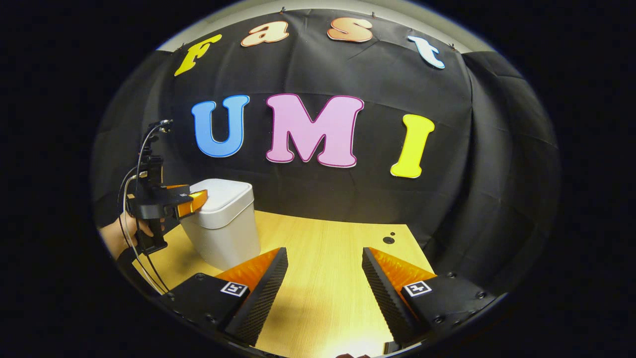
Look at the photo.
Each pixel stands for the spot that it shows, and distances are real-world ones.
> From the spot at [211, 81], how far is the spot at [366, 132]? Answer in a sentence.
Between the spot at [211, 81] and the spot at [366, 132], the distance is 76.3 centimeters.
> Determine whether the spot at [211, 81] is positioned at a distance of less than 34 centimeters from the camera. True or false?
false
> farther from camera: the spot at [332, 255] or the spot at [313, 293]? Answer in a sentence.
Of the spot at [332, 255] and the spot at [313, 293], the one sitting further away is the spot at [332, 255].
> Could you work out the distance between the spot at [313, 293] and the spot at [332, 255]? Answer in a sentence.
The spot at [313, 293] and the spot at [332, 255] sit about 19.5 centimeters from each other.
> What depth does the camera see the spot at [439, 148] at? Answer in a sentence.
The camera is separated from the spot at [439, 148] by 55.7 centimeters.
